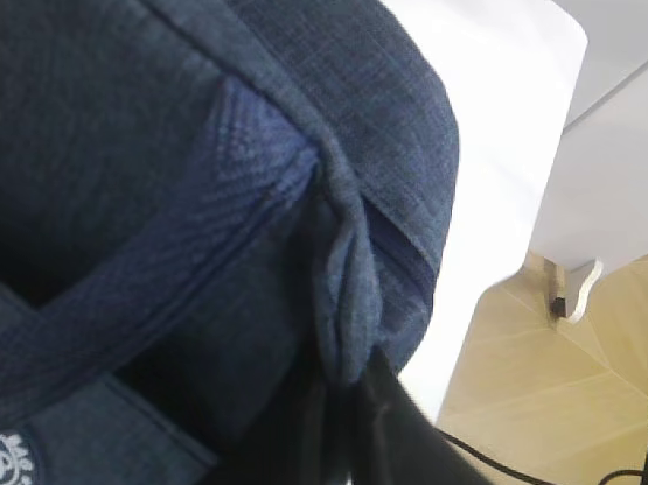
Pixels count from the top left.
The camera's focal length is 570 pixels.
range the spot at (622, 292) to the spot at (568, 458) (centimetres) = 59
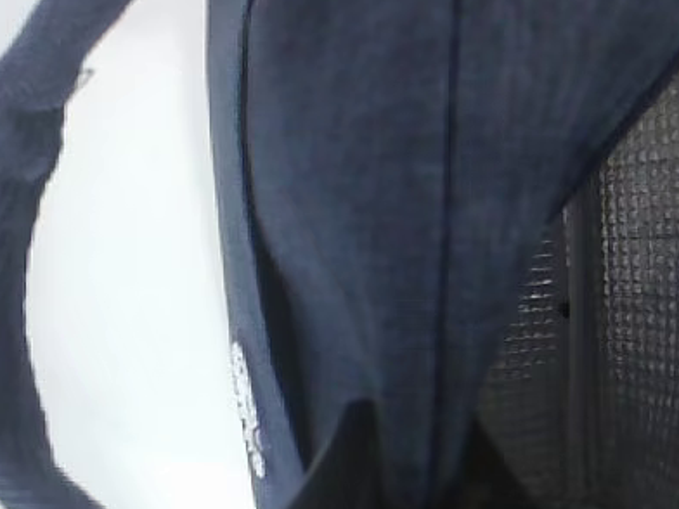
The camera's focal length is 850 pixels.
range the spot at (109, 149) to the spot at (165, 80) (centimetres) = 4
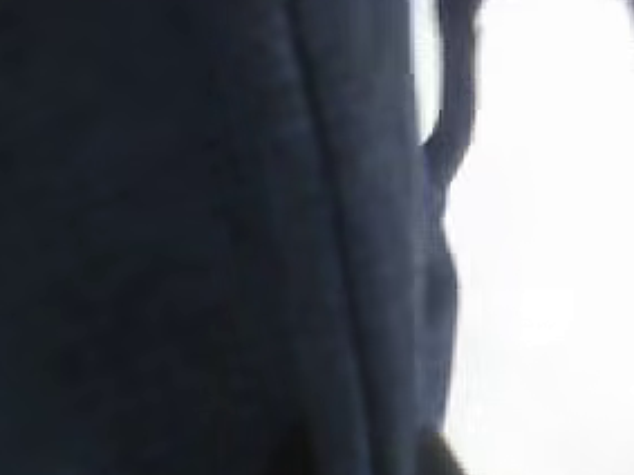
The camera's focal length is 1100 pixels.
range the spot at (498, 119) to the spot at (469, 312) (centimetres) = 6
